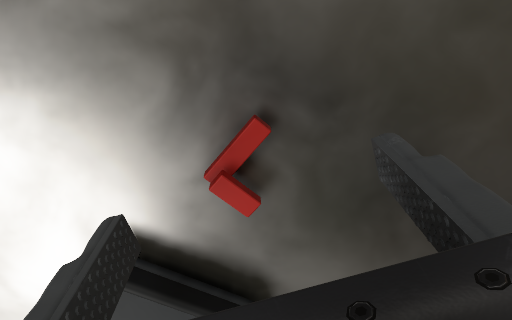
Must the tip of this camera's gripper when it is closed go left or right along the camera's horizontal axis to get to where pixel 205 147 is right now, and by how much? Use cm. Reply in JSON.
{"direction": "left", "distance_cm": 2.5}

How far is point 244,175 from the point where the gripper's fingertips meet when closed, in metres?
0.051

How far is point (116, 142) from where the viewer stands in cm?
19.6

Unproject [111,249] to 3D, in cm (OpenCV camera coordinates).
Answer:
(-5.6, 3.5, 13.8)

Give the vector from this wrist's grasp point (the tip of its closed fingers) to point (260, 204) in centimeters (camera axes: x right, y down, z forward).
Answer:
(0.5, 0.9, 4.1)

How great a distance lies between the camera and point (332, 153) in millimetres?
202

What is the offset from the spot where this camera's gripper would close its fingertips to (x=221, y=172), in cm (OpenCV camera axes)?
(-1.6, -0.9, 3.7)

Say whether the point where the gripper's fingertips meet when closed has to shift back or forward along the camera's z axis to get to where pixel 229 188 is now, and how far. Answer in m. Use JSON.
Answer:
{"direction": "forward", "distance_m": 0.036}

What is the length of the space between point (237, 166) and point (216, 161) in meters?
0.012

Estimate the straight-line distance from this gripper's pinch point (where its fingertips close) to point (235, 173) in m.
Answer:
0.052

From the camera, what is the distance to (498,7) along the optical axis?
0.575 feet

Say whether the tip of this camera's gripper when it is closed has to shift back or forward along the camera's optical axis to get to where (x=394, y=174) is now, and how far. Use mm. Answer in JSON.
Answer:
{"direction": "back", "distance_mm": 28}

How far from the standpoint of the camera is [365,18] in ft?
0.576

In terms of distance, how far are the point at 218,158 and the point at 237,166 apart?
0.011 metres

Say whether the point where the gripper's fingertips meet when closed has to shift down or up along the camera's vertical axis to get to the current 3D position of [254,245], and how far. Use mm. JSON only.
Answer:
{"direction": "down", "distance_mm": 38}

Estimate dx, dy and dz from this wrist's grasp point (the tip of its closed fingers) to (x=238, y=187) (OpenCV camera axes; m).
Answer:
(-0.007, -0.001, 0.036)

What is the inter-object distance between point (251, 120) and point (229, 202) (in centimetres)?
4.6

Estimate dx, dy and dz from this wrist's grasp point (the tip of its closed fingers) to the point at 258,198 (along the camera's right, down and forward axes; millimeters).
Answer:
(4, 6, 43)

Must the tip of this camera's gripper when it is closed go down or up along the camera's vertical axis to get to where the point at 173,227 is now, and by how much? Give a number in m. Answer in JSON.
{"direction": "down", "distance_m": 0.026}

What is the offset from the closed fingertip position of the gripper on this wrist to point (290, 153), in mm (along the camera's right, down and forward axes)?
(22, -19, 46)
